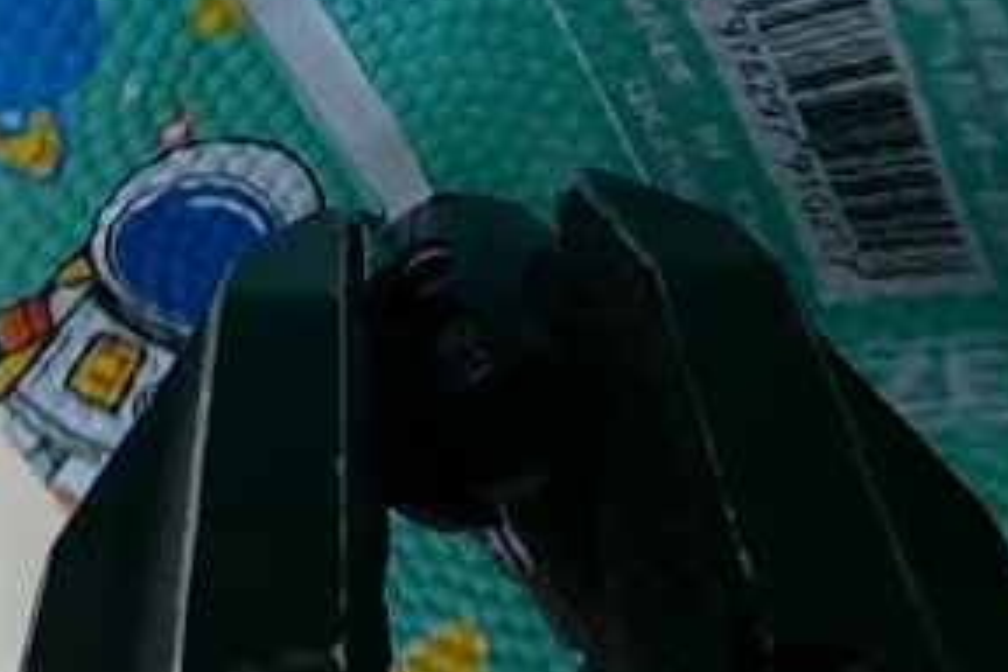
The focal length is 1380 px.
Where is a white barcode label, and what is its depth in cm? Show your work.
Location: (789, 12)
Edge pixels: (764, 156), (918, 89)
Size in the image = sqrt((918 - 764)**2 + (156 - 89)**2) = 168 px
Physical size ~ 1.1 cm
Depth = focal length * physical size / size in the image = 1380 * 1.1 / 168 = 9.0 cm
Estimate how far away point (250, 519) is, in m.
0.066
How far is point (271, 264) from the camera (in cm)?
8.4
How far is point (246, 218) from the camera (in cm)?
10.3
